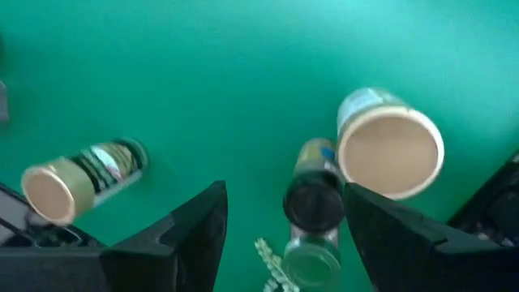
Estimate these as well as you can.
For alignment with the tan-lidded jar near x=389, y=146, is a left correction of the hand required?
Options: Yes | No
No
Follow the gripper's pointing line: does it get within 3 cm of the dark-lidded jar near x=312, y=202?
Options: Yes | No
No
The dark-lidded jar near x=312, y=202 — depth?
Options: 17.7 cm | 37.2 cm
17.7 cm
How far away along the pointing direction is the tan-lidded jar near x=389, y=146 from the gripper fingertips?
Options: 39.7 cm | 8.5 cm | 18.4 cm | 3.9 cm
3.9 cm
